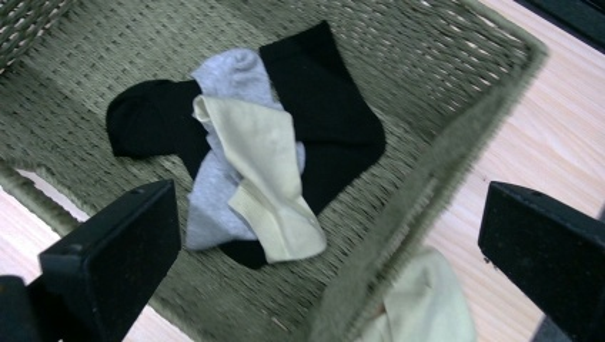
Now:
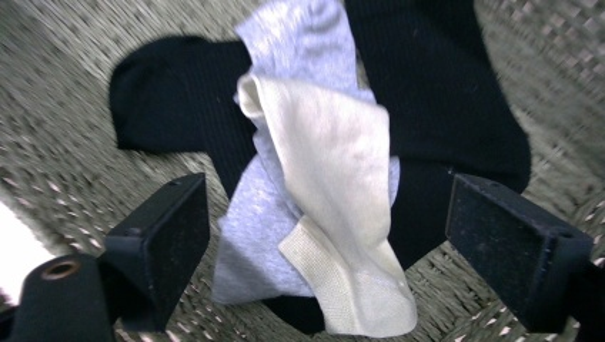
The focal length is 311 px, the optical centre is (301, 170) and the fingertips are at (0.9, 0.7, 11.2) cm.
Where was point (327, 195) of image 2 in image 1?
[256, 167]
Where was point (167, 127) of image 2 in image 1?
[148, 139]
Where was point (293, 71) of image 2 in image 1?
[229, 96]
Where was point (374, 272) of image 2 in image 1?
[292, 213]
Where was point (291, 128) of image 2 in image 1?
[227, 124]
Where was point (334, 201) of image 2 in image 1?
[261, 170]
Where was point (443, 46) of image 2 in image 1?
[322, 73]
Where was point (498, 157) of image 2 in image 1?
[363, 135]
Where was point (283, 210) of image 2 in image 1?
[229, 179]
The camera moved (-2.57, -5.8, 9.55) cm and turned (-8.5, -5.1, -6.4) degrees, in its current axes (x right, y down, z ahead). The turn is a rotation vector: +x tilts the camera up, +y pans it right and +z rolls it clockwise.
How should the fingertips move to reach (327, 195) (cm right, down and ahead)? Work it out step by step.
Match in image 1: (256, 167)
Lens distortion: small
Without the rotation = (256, 167) rotated by (8.5, 5.1, 6.4) degrees = (287, 117)
Shift in y = 117 − 195 = -78 px
Pixels from centre = 117 − 170 = -53 px
Depth = (focal length × move down − pixels from centre × move ahead) ÷ shift = (311 × (-5.8) − (-53) × 9.55) ÷ (-78) = (-1803.8 − (-506.15)) ÷ (-78) = -1297.65 ÷ (-78) = 16.6 cm
Right of the camera = (x − centre x) × depth ÷ focal length = (327 − 301) × 16.6 ÷ 311 = 1.4 cm
Down from the camera = (y − centre y) × depth ÷ focal length = (195 − 170) × 16.6 ÷ 311 = 1.3 cm
From the fingertips = (right, down, depth) − fingertips = (1.4, 1.3, 16.6) − (0.9, 0.7, 11.2) = (0.5, 0.6, 5.4) cm
Between the fingers? no
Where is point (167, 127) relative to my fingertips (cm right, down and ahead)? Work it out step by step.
Match in image 1: (148, 139)
Lens distortion: small
Without the rotation = (148, 139) rotated by (8.5, 5.1, 6.4) degrees = (184, 78)
Shift in y = 78 − 127 = -49 px
Pixels from centre = 78 − 170 = -92 px
Depth = (focal length × move down − pixels from centre × move ahead) ÷ shift = (311 × (-5.8) − (-92) × 9.55) ÷ (-49) = (-1803.8 − (-878.6)) ÷ (-49) = -925.2 ÷ (-49) = 18.9 cm
Right of the camera = (x − centre x) × depth ÷ focal length = (167 − 301) × 18.9 ÷ 311 = -8.1 cm
Down from the camera = (y − centre y) × depth ÷ focal length = (127 − 170) × 18.9 ÷ 311 = -2.6 cm
From the fingertips = (right, down, depth) − fingertips = (-8.1, -2.6, 18.9) − (0.9, 0.7, 11.2) = (-9.0, -3.3, 7.7) cm
Between the fingers? no
